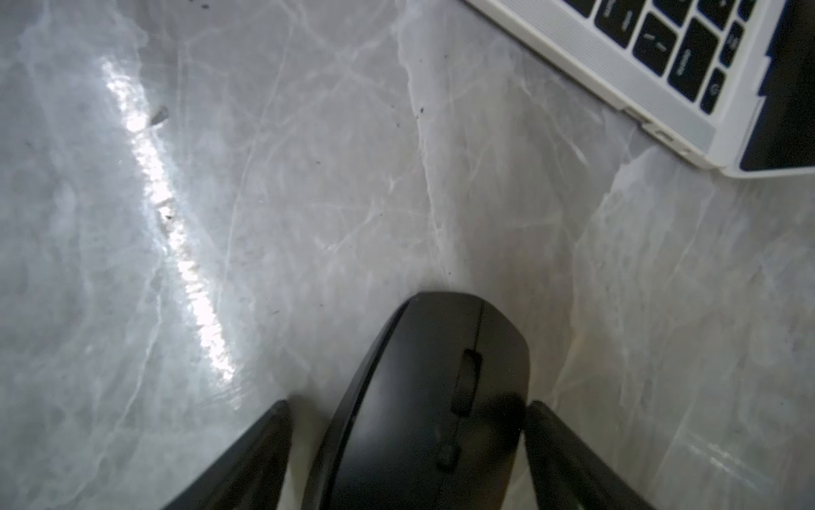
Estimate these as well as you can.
In a mirrored copy of the camera image, which side of the mouse @ (420, 443) would the laptop @ (706, 68) appear on: left or right?
=> left
Going sideways from the left border of the picture to the mouse @ (420, 443), would the path cross the laptop @ (706, 68)'s horizontal position?
=> no
